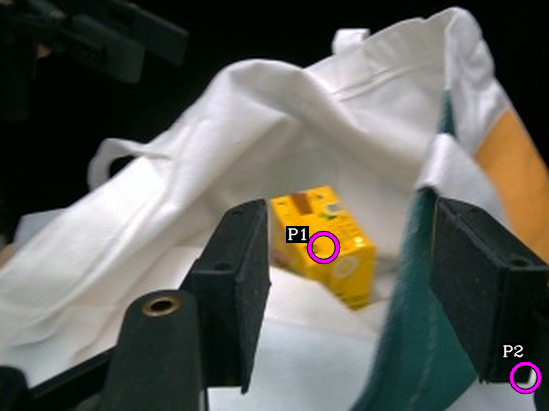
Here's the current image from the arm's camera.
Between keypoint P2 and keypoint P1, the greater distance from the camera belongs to keypoint P1.
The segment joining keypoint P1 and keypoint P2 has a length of 5.7 in.
